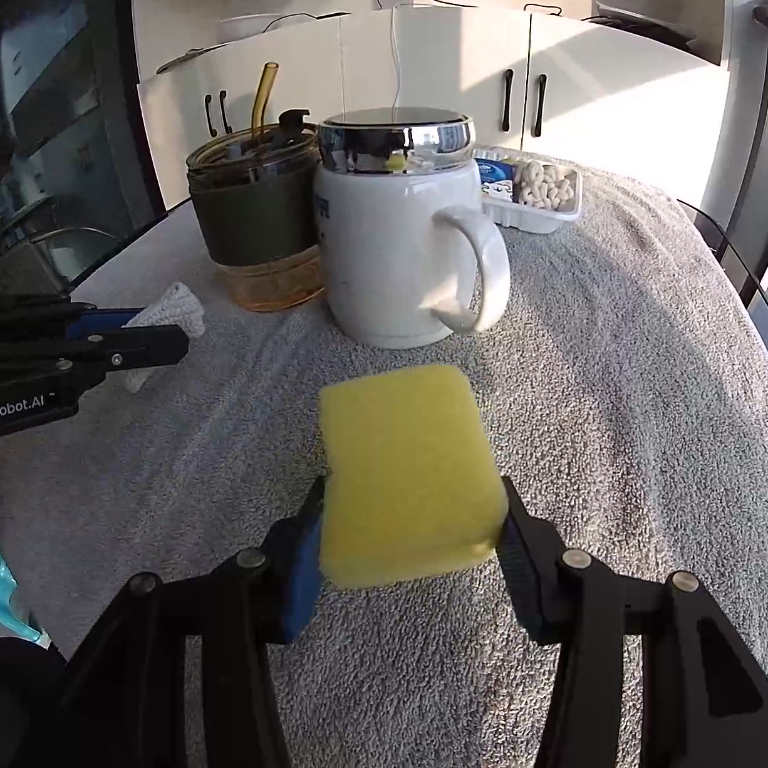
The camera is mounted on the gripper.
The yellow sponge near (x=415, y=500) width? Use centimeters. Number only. 4.9
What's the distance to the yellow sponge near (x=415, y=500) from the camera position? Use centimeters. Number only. 10.1
